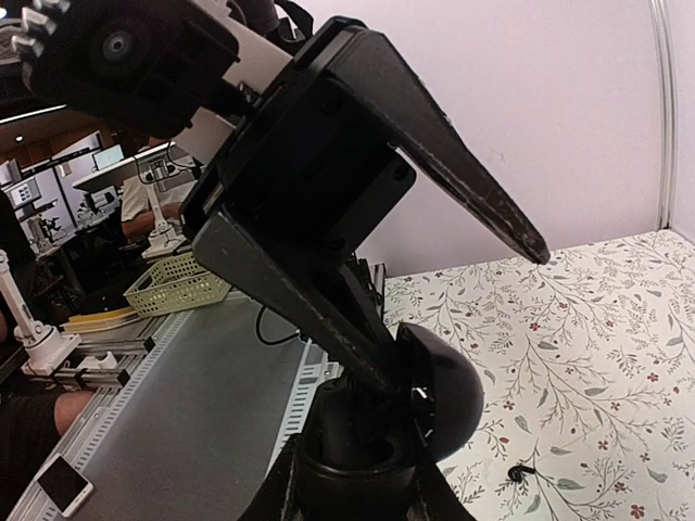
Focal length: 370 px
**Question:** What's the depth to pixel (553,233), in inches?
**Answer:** About 29.6 in.

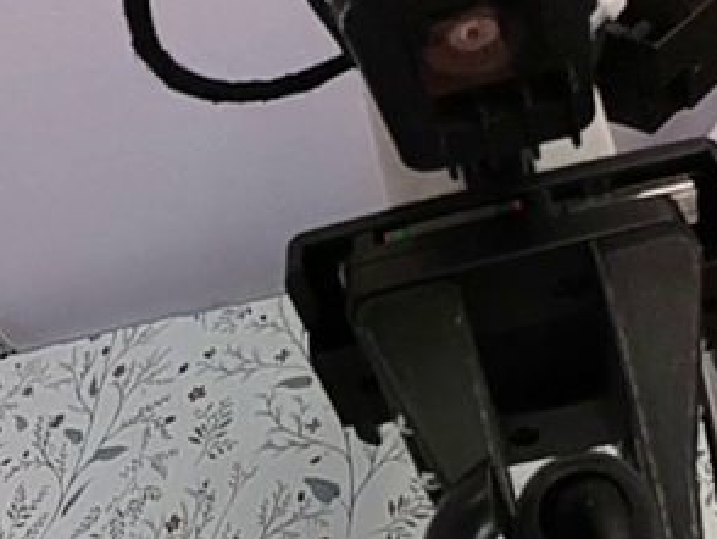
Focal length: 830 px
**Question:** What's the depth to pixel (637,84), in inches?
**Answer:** About 9.8 in.

